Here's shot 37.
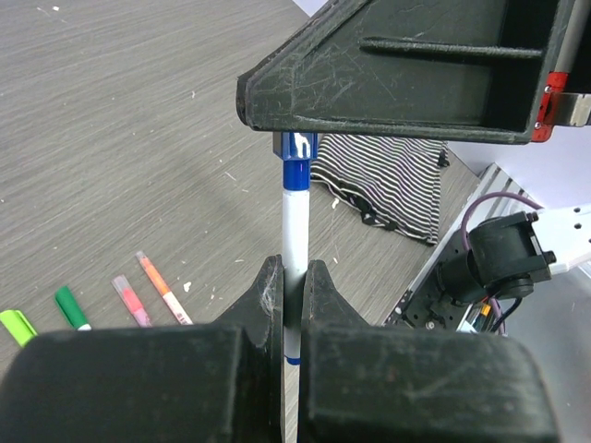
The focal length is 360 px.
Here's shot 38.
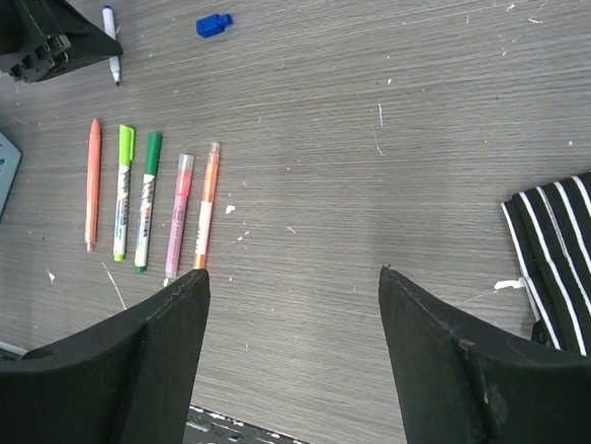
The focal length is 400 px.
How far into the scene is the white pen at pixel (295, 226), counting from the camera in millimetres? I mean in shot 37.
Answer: about 120 mm
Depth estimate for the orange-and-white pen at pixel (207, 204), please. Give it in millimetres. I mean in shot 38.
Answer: about 362 mm
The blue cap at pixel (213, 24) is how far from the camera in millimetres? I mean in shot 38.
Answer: about 350 mm
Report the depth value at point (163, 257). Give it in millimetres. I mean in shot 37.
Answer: about 384 mm
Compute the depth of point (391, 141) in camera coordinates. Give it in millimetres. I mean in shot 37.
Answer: about 596 mm
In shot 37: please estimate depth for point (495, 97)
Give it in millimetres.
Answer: about 108 mm
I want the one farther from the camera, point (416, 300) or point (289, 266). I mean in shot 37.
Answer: point (416, 300)
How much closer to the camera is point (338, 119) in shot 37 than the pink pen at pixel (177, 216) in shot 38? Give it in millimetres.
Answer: 274 mm
